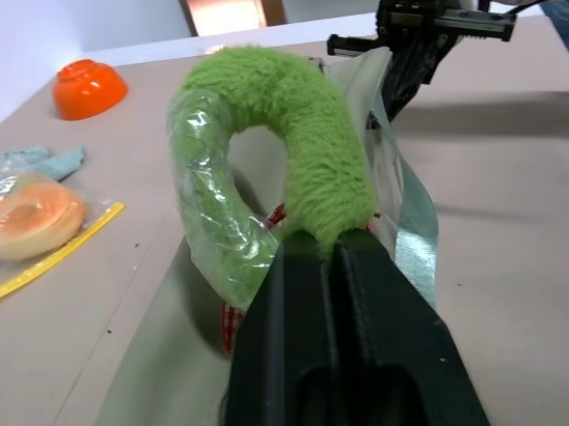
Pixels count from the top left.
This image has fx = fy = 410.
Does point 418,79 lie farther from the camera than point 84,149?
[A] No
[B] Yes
A
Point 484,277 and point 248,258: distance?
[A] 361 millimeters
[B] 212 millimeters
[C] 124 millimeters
B
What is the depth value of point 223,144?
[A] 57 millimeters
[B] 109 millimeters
B
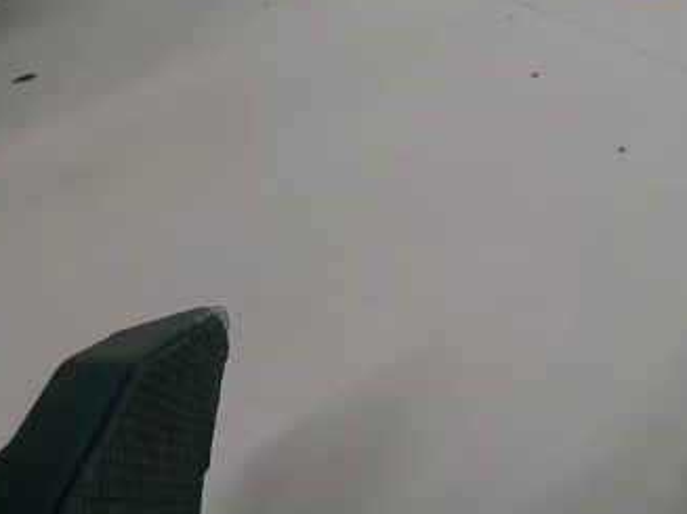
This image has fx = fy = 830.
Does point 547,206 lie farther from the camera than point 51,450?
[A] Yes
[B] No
A
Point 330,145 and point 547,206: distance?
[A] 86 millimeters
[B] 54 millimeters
B
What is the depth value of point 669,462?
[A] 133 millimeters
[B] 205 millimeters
A
